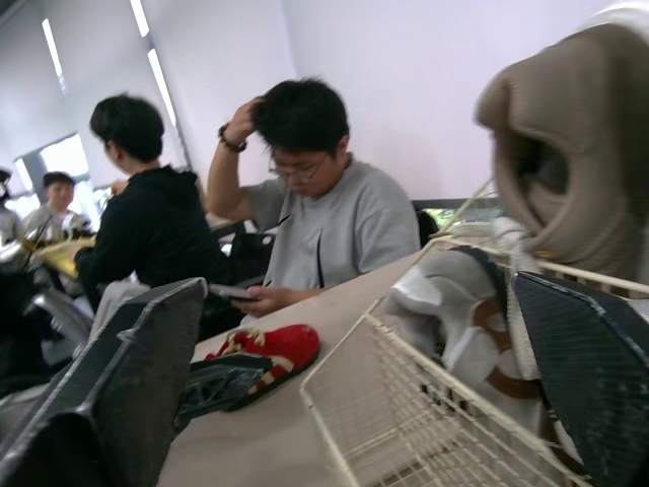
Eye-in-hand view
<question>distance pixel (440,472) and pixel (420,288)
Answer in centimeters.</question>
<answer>16.2</answer>
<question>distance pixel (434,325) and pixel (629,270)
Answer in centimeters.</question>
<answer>9.8</answer>
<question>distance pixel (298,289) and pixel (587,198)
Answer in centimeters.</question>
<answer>79.2</answer>
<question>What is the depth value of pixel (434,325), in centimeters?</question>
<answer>22.8</answer>
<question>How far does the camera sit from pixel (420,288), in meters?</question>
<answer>0.217</answer>
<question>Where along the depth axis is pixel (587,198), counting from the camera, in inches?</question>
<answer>6.8</answer>
